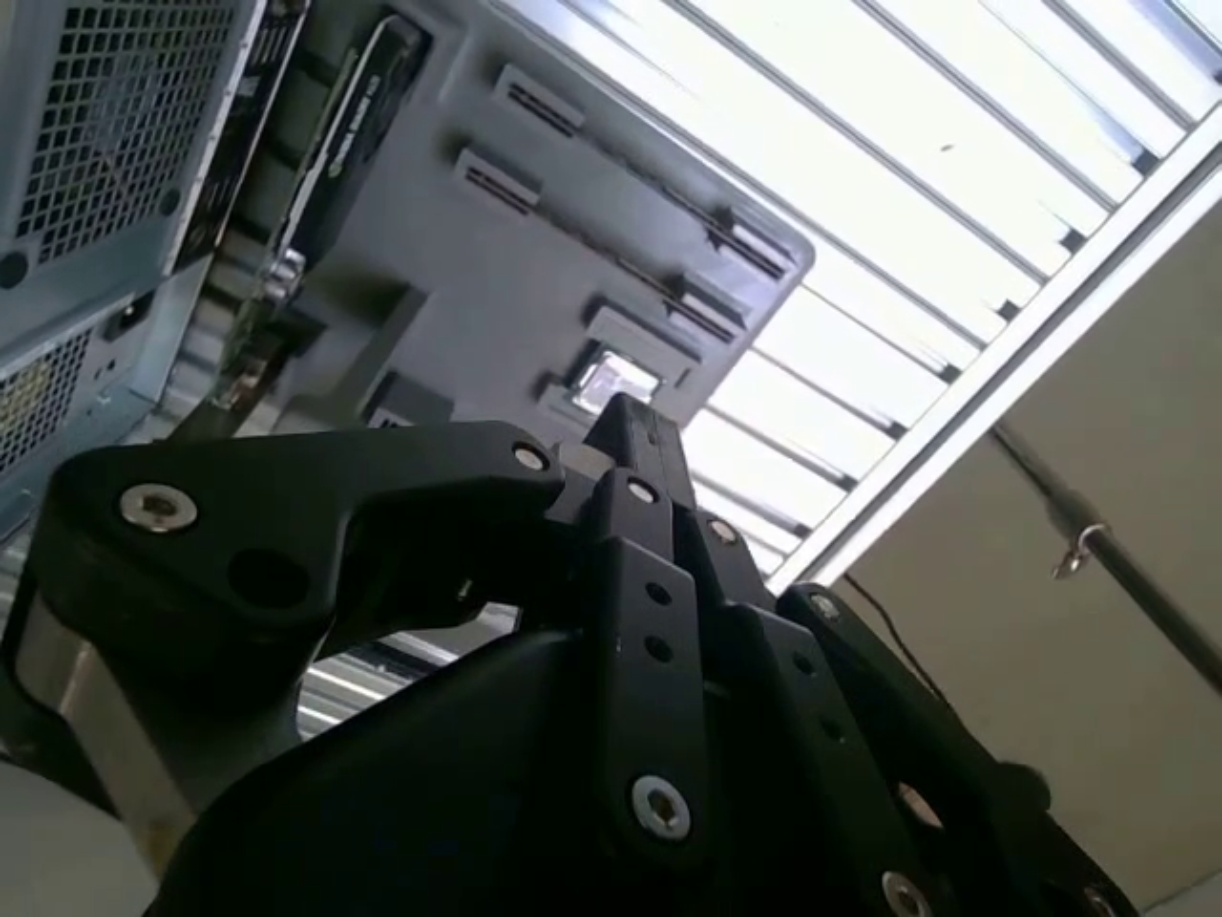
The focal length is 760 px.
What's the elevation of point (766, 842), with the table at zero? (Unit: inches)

Its height is 12.1 inches.

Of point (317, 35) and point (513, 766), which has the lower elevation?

Point (317, 35) is lower.

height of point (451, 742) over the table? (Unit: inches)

Its height is 12.0 inches.

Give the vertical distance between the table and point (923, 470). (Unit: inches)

It's 0.0 inches up.

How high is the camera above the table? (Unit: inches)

The camera is at 13.8 inches.

